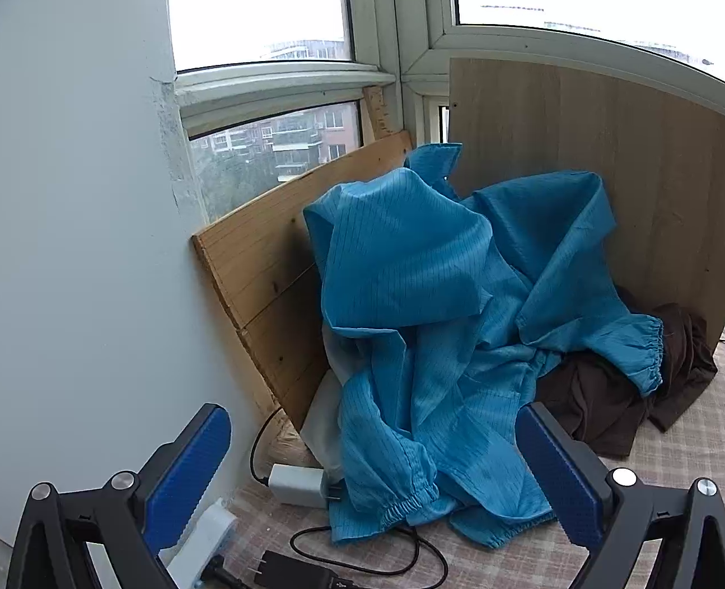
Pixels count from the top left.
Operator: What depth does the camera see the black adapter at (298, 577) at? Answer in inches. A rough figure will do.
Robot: 9 in
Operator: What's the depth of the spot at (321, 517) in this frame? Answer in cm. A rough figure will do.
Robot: 30 cm
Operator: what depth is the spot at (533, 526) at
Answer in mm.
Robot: 256 mm
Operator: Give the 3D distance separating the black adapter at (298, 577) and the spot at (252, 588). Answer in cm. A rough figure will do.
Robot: 7 cm
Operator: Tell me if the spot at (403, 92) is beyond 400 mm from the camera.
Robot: yes
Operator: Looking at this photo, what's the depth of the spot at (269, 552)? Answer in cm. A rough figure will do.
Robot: 24 cm
